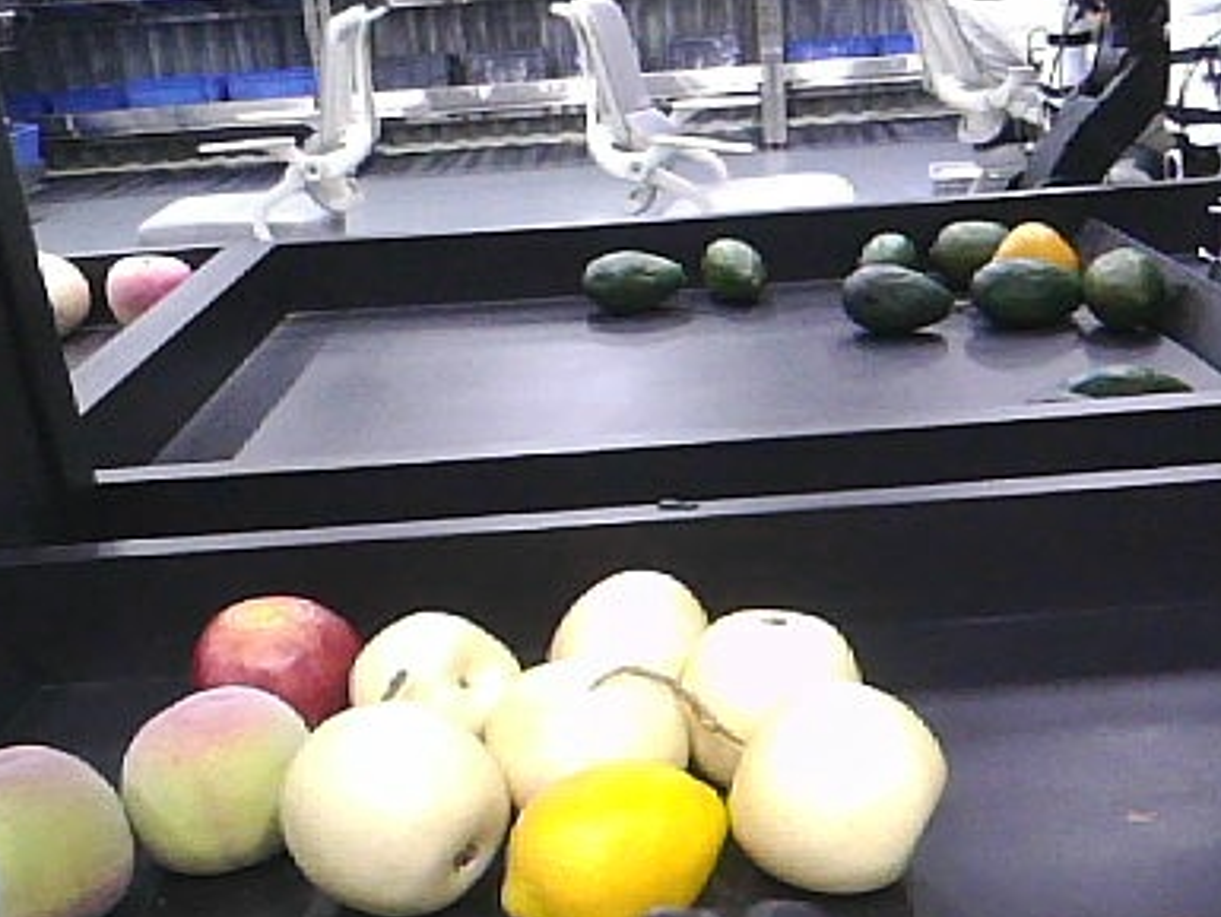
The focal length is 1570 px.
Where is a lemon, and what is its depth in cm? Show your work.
Position in the image: (616, 842)
Edges: (509, 853), (718, 853)
Span in the image = 718 - 509 = 209 px
Real span ≈ 7.9 cm
Distance from the camera = focal length * real span / span in the image = 1570 * 7.9 / 209 = 59.3 cm
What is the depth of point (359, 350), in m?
1.45
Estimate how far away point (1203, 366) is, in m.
1.25
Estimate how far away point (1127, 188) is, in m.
1.58
